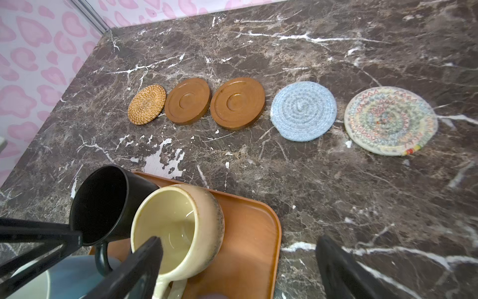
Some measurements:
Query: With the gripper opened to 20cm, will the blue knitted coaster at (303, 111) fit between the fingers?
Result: Yes.
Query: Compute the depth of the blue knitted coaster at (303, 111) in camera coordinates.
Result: 27.9cm.
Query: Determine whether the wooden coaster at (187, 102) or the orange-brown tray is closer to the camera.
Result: The orange-brown tray.
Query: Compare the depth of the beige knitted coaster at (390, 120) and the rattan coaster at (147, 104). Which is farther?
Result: The rattan coaster.
